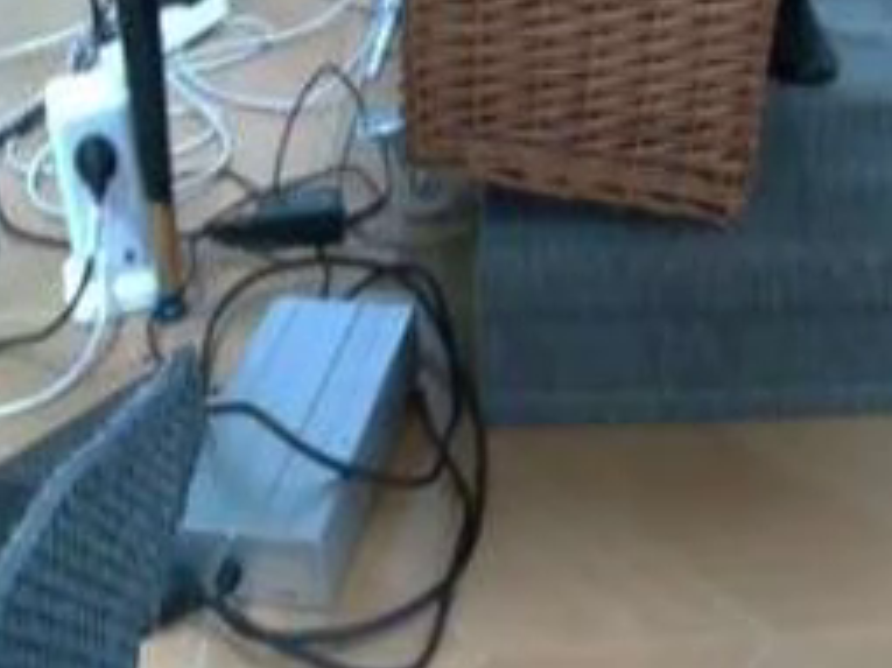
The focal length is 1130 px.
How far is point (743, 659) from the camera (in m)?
0.77
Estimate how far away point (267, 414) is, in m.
0.84
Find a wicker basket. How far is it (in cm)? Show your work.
Location: (585, 43)
Edge pixels: (406, 24), (765, 82)
Span in pixels = √((765 − 406)² + (82 − 24)²) = 364 px
Physical span ≈ 28.4 cm
Depth = focal length × physical span ÷ span in pixels = 1130 × 28.4 ÷ 364 = 88.2 cm
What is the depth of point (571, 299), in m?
0.91
